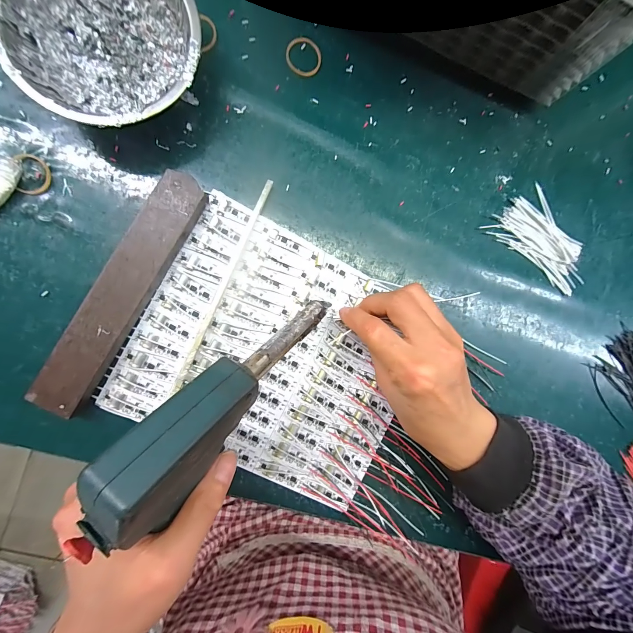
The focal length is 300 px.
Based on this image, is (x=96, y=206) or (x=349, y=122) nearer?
(x=96, y=206)

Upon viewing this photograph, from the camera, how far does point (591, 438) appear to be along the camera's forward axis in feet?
0.992

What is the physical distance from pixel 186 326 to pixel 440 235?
0.240 metres

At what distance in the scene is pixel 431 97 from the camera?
270mm

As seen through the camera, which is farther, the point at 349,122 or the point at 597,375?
the point at 597,375

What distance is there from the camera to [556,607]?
0.766 ft

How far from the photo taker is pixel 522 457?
0.216 meters

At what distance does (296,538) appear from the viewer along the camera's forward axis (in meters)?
0.316

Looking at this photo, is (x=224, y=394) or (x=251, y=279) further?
(x=251, y=279)

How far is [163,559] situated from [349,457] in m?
0.158

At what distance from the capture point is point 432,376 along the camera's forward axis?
0.178 metres

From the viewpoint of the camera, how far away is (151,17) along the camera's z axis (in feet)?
0.743

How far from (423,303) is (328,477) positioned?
0.172 m

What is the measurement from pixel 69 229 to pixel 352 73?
0.266 m

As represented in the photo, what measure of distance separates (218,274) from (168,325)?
2.28 inches

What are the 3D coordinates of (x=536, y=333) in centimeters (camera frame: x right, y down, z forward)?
(21.5, 1.7, 28.9)

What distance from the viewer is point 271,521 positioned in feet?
1.063

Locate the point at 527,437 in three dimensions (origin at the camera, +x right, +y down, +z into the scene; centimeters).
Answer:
(16.4, 9.4, 23.0)

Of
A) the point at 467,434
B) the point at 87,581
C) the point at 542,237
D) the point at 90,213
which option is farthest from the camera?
the point at 542,237

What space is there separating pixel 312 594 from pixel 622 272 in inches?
16.27

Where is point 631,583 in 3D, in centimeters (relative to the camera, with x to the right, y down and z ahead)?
(22.0, 18.7, 20.7)

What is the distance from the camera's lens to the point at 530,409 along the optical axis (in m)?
0.291

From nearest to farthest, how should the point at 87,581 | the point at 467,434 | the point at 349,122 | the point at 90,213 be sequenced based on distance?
the point at 87,581 → the point at 467,434 → the point at 90,213 → the point at 349,122
